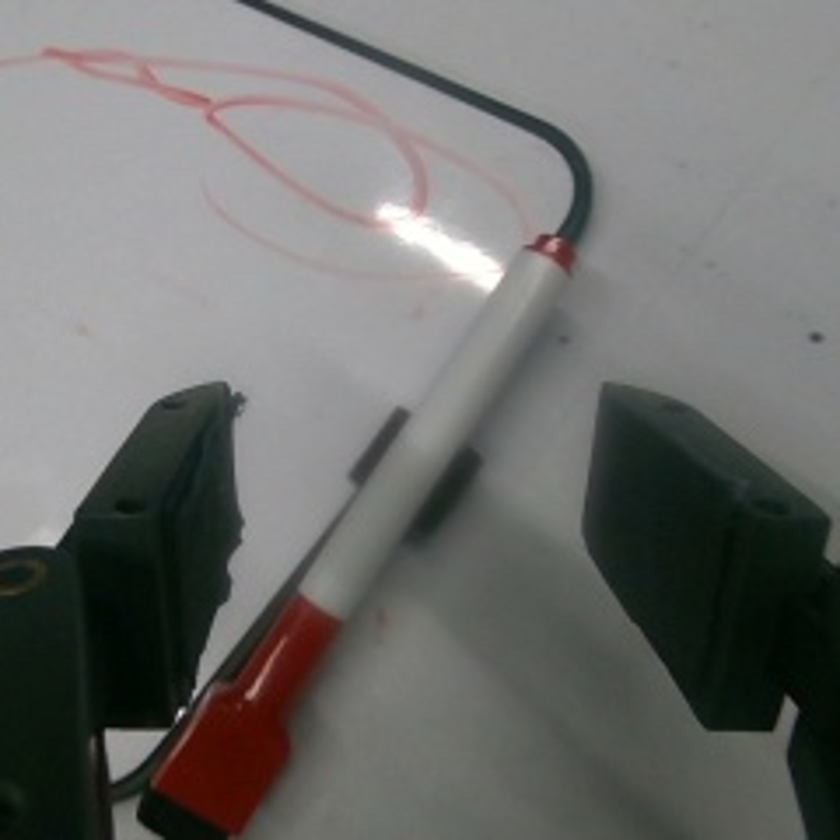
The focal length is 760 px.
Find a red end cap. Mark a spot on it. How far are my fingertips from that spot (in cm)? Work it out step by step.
Where the fingertips would meet: pixel (412, 464), depth ≈ 11.2 cm
Red end cap: pixel (232, 747), depth ≈ 12.1 cm
Ahead = object depth − fingertip depth = 12.1 − 11.2 = 0.9 cm
Right of the fingertips ≈ -2.8 cm
Down from the fingertips ≈ 4.6 cm
Total distance = √(ahead² + right² + down²) = √(0.9² + (-2.8)² + 4.6²) = 5.5 cm
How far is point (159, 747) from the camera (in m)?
0.136
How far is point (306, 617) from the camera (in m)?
0.131
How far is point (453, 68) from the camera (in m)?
0.170
